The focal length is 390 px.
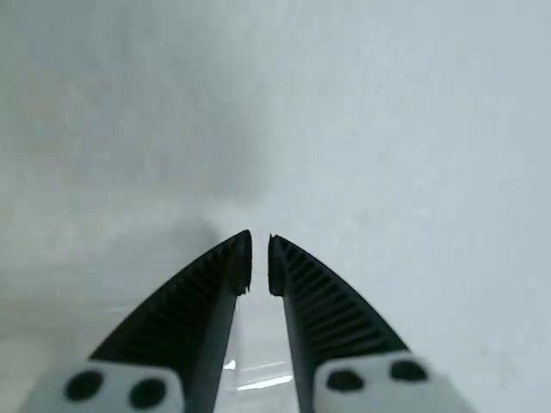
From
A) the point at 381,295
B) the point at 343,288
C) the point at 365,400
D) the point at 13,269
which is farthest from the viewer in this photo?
the point at 381,295

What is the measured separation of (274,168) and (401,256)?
78 millimetres

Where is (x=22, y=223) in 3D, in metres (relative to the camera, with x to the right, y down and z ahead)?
(-0.095, 0.006, 0.141)

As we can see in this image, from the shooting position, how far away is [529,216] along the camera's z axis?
203 millimetres

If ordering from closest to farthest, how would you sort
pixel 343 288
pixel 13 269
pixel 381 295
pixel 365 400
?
pixel 365 400, pixel 343 288, pixel 13 269, pixel 381 295

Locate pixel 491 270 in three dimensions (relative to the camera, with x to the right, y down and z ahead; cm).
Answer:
(10.9, 3.4, 20.5)

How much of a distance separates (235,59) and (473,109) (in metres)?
0.111

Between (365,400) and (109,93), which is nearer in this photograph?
(365,400)

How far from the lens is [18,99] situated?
132 millimetres

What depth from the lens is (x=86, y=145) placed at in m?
0.141

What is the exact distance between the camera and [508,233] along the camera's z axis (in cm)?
20.2

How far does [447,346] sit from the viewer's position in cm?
20.8

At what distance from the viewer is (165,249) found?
6.18 inches

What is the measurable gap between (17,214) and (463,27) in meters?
0.194

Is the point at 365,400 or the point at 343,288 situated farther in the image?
the point at 343,288

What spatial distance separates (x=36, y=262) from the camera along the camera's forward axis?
146 mm

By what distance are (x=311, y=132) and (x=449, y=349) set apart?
0.465 ft

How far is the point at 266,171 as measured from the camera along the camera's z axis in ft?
0.528

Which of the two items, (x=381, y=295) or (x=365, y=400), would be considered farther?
(x=381, y=295)

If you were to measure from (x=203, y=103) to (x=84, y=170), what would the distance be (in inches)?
1.97

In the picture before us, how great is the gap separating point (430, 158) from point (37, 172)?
16.0 cm

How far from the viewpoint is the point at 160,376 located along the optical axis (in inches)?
2.98

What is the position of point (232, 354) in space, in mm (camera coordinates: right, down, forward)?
(-22, 66, 173)
